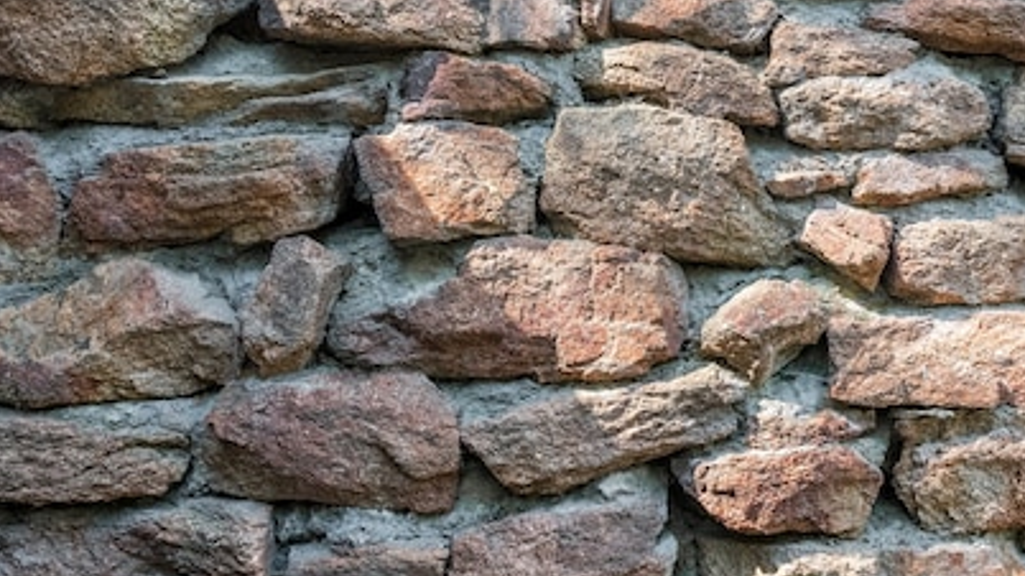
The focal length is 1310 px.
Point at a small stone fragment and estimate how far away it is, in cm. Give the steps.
Position in the image: (531, 317)
Endpoints: (330, 337), (684, 299)
Apparent span = √((684 - 330)² + (337 - 299)²) = 356 px
Actual span ≈ 35.2 cm
Distance from the camera = focal length · actual span / apparent span = 1310 · 35.2 / 356 = 129.5 cm
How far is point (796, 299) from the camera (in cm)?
132.3
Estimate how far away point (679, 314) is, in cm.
131.0
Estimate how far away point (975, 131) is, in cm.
137.5
